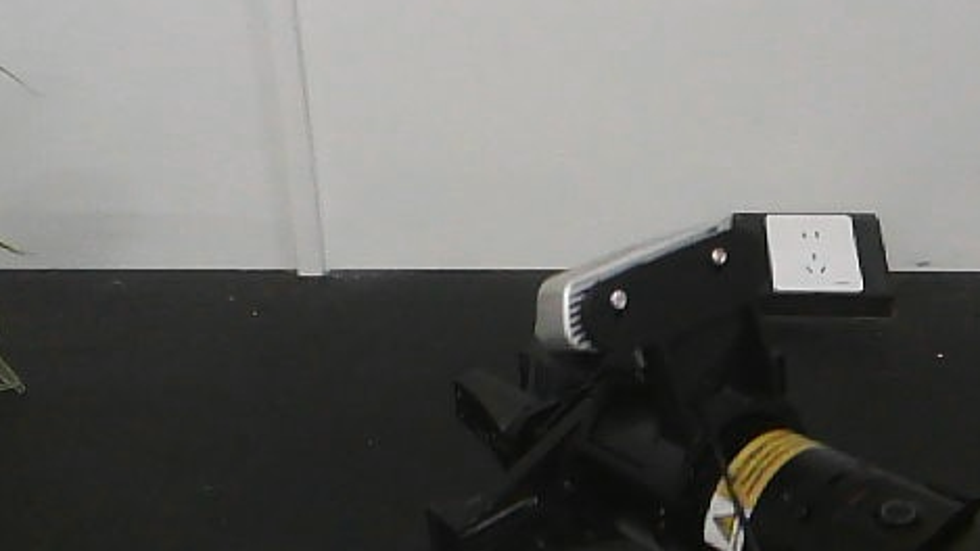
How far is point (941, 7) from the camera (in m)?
0.965
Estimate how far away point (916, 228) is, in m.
1.058
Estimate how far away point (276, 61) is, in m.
0.971
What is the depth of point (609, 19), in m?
0.967
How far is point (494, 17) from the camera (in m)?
0.970
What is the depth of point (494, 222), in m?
1.062
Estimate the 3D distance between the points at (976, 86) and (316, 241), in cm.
67.6
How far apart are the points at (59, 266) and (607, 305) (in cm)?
94.6
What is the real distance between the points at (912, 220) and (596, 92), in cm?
35.4
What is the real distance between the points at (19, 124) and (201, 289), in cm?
24.1
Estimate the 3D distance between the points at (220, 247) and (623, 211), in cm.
42.4
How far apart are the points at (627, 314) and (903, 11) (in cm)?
74.3
